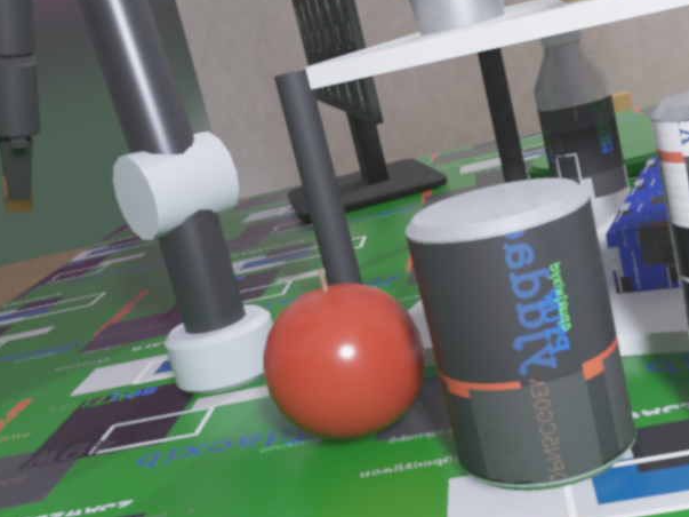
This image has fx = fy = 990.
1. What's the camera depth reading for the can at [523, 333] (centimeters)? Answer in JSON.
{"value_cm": 36.9}
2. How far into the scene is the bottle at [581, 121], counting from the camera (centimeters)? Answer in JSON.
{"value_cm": 71.8}
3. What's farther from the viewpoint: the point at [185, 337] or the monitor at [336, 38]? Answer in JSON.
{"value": "monitor at [336, 38]"}
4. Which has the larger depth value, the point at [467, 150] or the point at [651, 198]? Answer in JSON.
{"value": "point at [467, 150]"}
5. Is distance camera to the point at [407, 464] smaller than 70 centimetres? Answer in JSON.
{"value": true}
